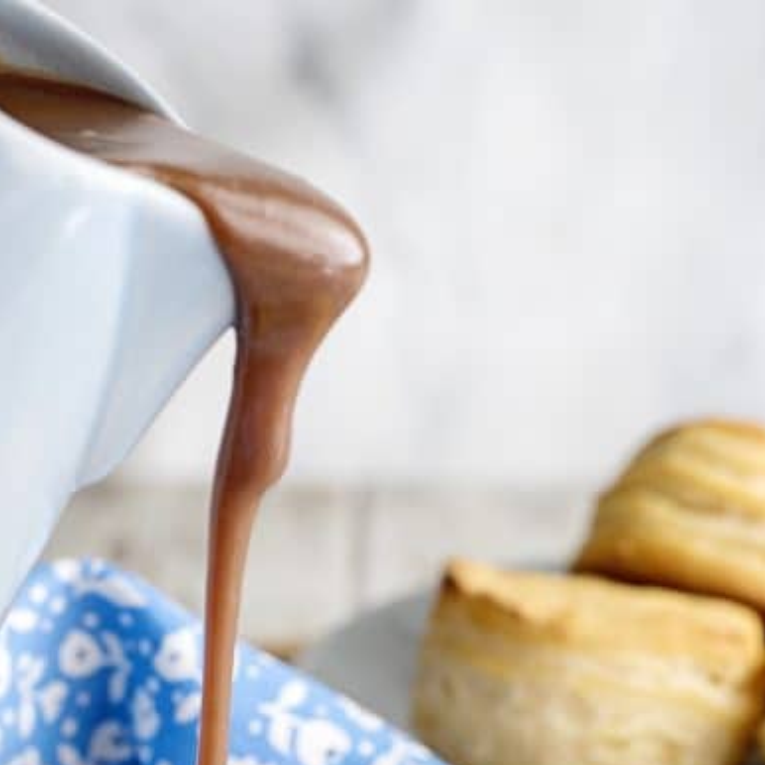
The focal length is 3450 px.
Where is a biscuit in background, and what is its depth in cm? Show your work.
Position in the image: (587, 692)
Opposite edges: (421, 664), (758, 720)
Apparent size = sqrt((758 - 421)^2 + (720 - 664)^2) = 342 px
Physical size: about 6.6 cm
Distance = focal length * physical size / apparent size = 3450 * 6.6 / 342 = 66.6 cm
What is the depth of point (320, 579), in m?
0.898
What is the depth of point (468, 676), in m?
0.683
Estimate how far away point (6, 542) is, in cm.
41.4
